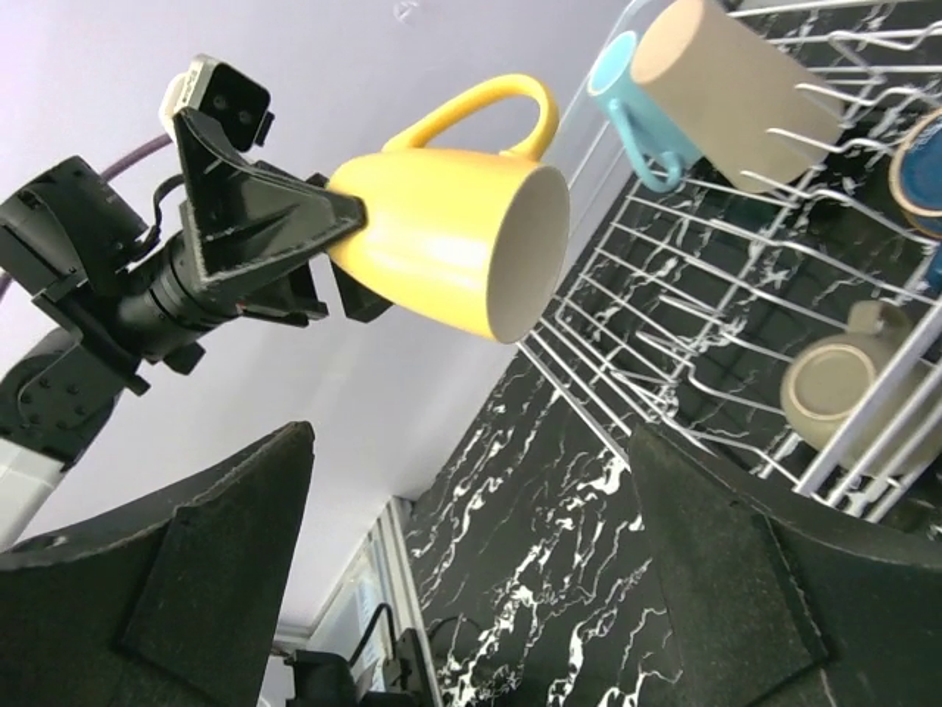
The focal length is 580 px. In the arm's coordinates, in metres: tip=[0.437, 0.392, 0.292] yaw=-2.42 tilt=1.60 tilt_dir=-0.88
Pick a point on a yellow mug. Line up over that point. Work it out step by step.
Yellow mug: pixel (459, 243)
Going straight down, the gripper lands at: (940, 636)
Gap right in the image: about -0.014 m
Gap up in the image: about 0.102 m
Image right, in the arm's axes = (cos(yaw), sin(yaw)) = (cos(-2.42), sin(-2.42)) = (-0.751, -0.661)
Image up, in the arm's axes = (-sin(yaw), cos(yaw)) = (0.661, -0.751)
Move = gap right * image right + gap up * image up = -0.014 * (-0.751, -0.661) + 0.102 * (0.661, -0.751) = (0.078, -0.067) m
New position = tip + move = (0.437, 0.392) + (0.078, -0.067) = (0.515, 0.325) m
Distance to move = sqrt(0.078^2 + (-0.067)^2) = 0.103 m
Lined up before moving (within 0.02 m)? 0.103 >= 0.02, so no
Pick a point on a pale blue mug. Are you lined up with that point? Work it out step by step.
Pale blue mug: pixel (649, 133)
Going straight down, the gripper lands at: (940, 636)
Gap right in the image: about 0.005 m (measured parallel to the ground, though from here the point appears left of the landing spot)
Gap up in the image: about 0.382 m
Image right, in the arm's axes = (cos(yaw), sin(yaw)) = (cos(-2.42), sin(-2.42)) = (-0.751, -0.661)
Image up, in the arm's axes = (-sin(yaw), cos(yaw)) = (0.661, -0.751)
Move = gap right * image right + gap up * image up = 0.005 * (-0.751, -0.661) + 0.382 * (0.661, -0.751) = (0.249, -0.290) m
New position = tip + move = (0.437, 0.392) + (0.249, -0.290) = (0.686, 0.102) m
Distance to move = sqrt(0.249^2 + (-0.290)^2) = 0.382 m
Lined up (within 0.02 m)? 0.382 >= 0.02, so no
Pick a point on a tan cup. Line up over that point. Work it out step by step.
Tan cup: pixel (724, 84)
Going straight down, the gripper lands at: (940, 636)
Gap right in the image: about 0.075 m (measured parallel to the ground, though from here the point appears left of the landing spot)
Gap up in the image: about 0.284 m
Image right, in the arm's axes = (cos(yaw), sin(yaw)) = (cos(-2.42), sin(-2.42)) = (-0.751, -0.661)
Image up, in the arm's axes = (-sin(yaw), cos(yaw)) = (0.661, -0.751)
Move = gap right * image right + gap up * image up = 0.075 * (-0.751, -0.661) + 0.284 * (0.661, -0.751) = (0.131, -0.263) m
New position = tip + move = (0.437, 0.392) + (0.131, -0.263) = (0.568, 0.129) m
Distance to move = sqrt(0.131^2 + (-0.263)^2) = 0.294 m
Lined up before moving (within 0.02 m)? 0.294 >= 0.02, so no
